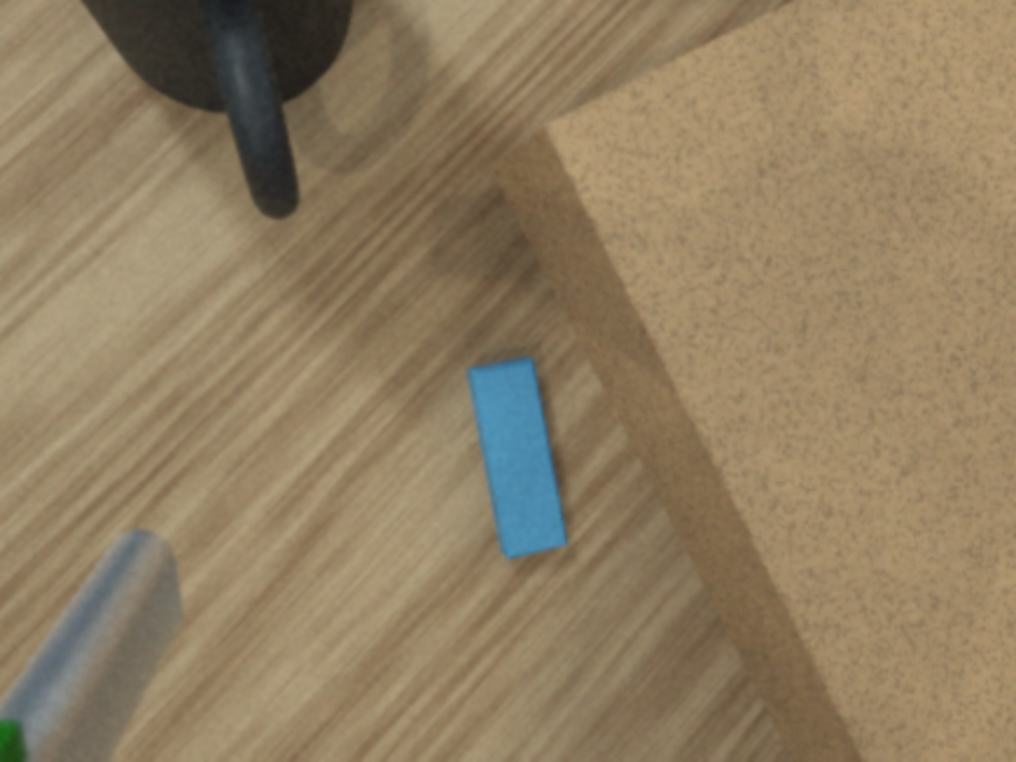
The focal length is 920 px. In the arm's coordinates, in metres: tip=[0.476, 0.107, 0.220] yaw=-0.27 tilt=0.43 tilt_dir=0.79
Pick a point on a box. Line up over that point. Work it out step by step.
Box: at (863, 323)
Where the gripper would land: (429, 428)
Gap right in the image: about 0.096 m
Gap up in the image: about 0.030 m
Image right, in the arm's axes = (cos(yaw), sin(yaw)) = (cos(-0.27), sin(-0.27)) = (0.964, -0.267)
Image up, in the arm's axes = (-sin(yaw), cos(yaw)) = (0.267, 0.964)
Move = gap right * image right + gap up * image up = 0.096 * (0.964, -0.267) + 0.030 * (0.267, 0.964) = (0.101, 0.003) m
Target = tip + move = (0.476, 0.107) + (0.101, 0.003) = (0.577, 0.110) m
Distance to move = sqrt(0.101^2 + 0.003^2) = 0.101 m
Lined up to begin with (within 0.02 m)? 0.101 >= 0.02, so no
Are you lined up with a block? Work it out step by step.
Block: at (517, 456)
Where the gripper would land: (429, 428)
Gap right in the image: about 0.023 m
Gap up in the image: about -0.007 m
Image right, in the arm's axes = (cos(yaw), sin(yaw)) = (cos(-0.27), sin(-0.27)) = (0.964, -0.267)
Image up, in the arm's axes = (-sin(yaw), cos(yaw)) = (0.267, 0.964)
Move = gap right * image right + gap up * image up = 0.023 * (0.964, -0.267) + (-0.007) * (0.267, 0.964) = (0.020, -0.013) m
Target = tip + move = (0.476, 0.107) + (0.020, -0.013) = (0.496, 0.094) m
Distance to move = sqrt(0.020^2 + (-0.013)^2) = 0.024 m
Lined up (within 0.02 m)? 0.024 >= 0.02, so no
